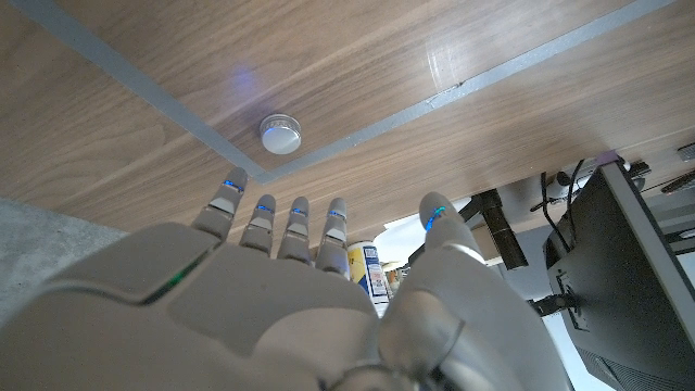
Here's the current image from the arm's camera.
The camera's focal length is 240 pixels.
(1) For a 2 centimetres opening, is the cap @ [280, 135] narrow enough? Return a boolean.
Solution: False
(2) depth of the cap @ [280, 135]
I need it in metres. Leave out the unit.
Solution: 0.225
